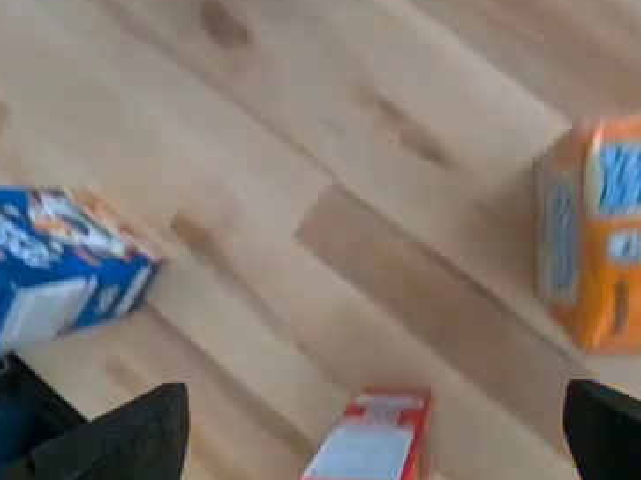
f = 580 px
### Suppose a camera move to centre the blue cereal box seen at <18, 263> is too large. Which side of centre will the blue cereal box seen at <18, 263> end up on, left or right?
right

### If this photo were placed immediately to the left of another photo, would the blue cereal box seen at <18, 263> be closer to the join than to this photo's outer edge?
no

